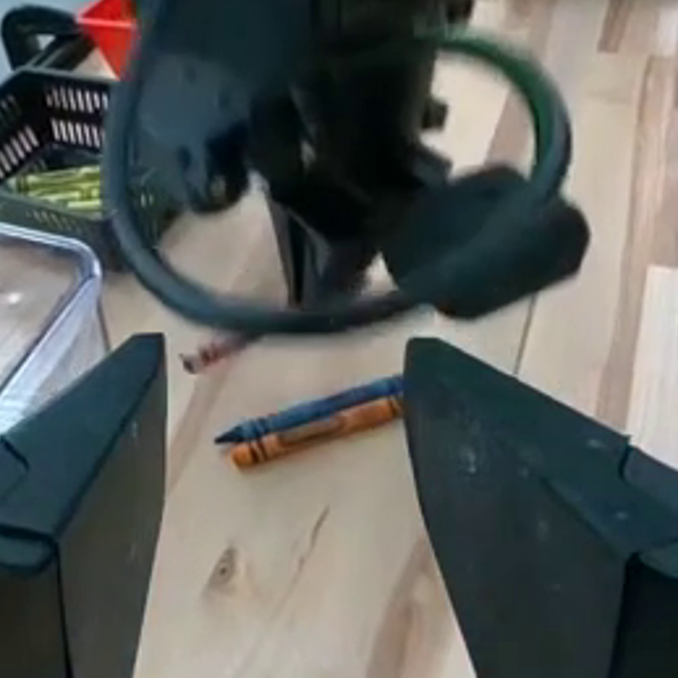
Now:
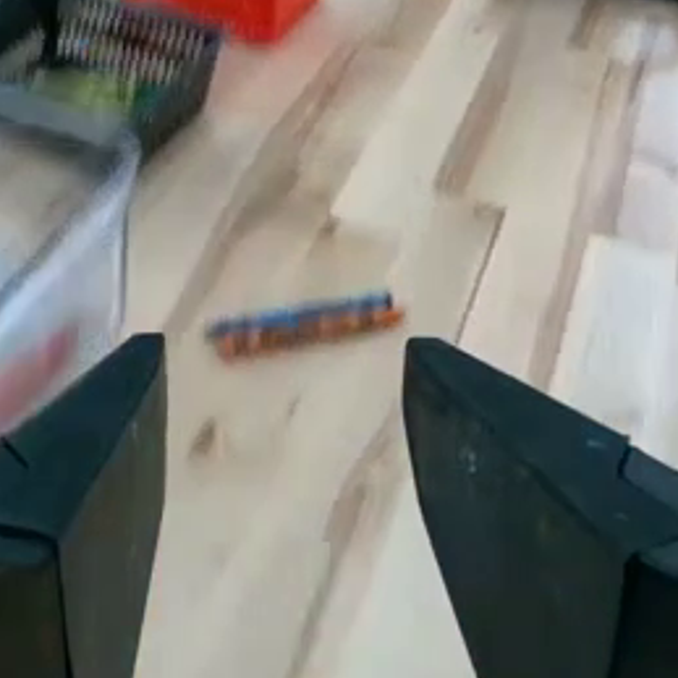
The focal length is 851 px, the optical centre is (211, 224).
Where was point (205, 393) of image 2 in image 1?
[223, 514]
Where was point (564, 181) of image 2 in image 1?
[611, 207]
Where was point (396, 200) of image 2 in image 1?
hidden
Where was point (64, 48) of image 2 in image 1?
[59, 136]
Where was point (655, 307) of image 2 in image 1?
out of view
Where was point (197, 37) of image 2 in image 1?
hidden
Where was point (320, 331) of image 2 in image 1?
[346, 423]
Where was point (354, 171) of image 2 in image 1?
hidden
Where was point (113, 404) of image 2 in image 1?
on the gripper
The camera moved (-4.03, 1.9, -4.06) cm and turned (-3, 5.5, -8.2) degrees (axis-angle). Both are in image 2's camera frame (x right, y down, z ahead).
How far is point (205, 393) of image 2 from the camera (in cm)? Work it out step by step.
Match in image 1: (223, 514)
Lens distortion: small
With the camera's turn undone = (223, 514) rotated by (3, -5.5, 8.2) degrees = (104, 460)
Shift in x = 104 - 205 = -101 px
Pixels from centre = 104 - 211 = -107 px
Depth = (focal length · move right - pixels from centre · move ahead) / shift = (851 · (-4.03) - (-107) · (-4.06)) / (-101) = (-3429.53 - 434.42) / (-101) = -3863.95 / (-101) = 38.3 cm
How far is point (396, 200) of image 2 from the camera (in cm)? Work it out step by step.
Match in image 1: hidden, so can't triangulate
Depth ≈ 47.1 cm
